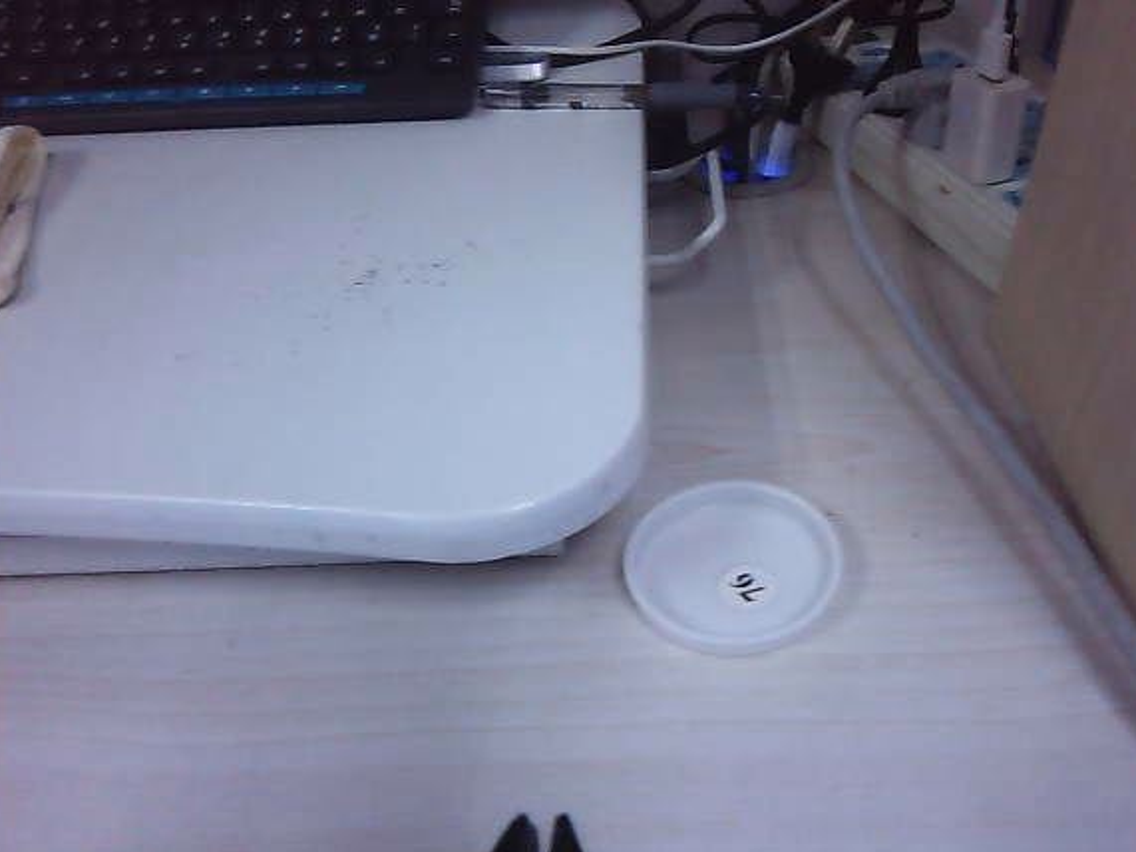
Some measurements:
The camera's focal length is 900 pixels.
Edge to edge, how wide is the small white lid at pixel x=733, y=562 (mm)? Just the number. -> 67
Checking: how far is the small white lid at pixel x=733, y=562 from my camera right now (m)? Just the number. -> 0.291
